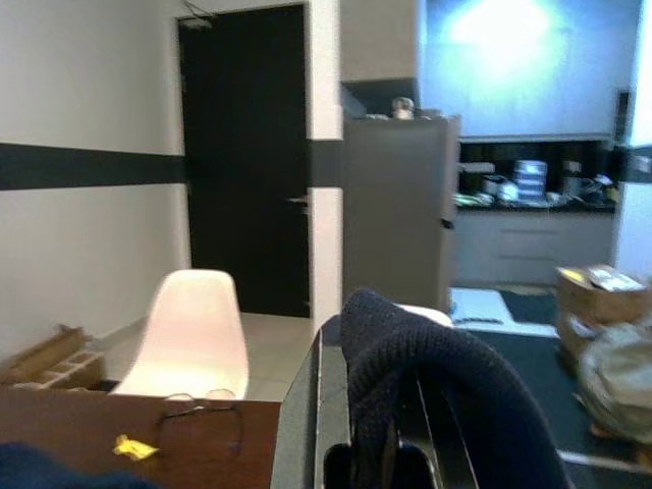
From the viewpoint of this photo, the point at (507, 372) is 7.5 centimetres away.
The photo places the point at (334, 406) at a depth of 7.2 centimetres.
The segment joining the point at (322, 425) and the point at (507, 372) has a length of 3.4 centimetres.
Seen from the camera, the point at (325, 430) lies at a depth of 6.8 centimetres.
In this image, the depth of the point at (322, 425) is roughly 6.9 centimetres.
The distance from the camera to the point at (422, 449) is 6.6 centimetres.
